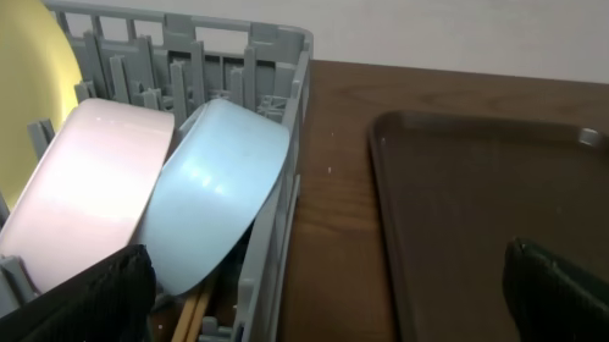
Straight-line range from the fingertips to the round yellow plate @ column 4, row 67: 31.0 centimeters.
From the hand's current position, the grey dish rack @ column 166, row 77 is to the left.
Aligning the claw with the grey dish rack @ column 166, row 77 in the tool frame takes 18.0 centimeters to the left and 8.1 centimeters down.
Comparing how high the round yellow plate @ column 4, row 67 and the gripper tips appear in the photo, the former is higher.
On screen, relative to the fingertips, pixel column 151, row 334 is lower.
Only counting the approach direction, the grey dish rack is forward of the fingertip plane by 36.0 centimeters.
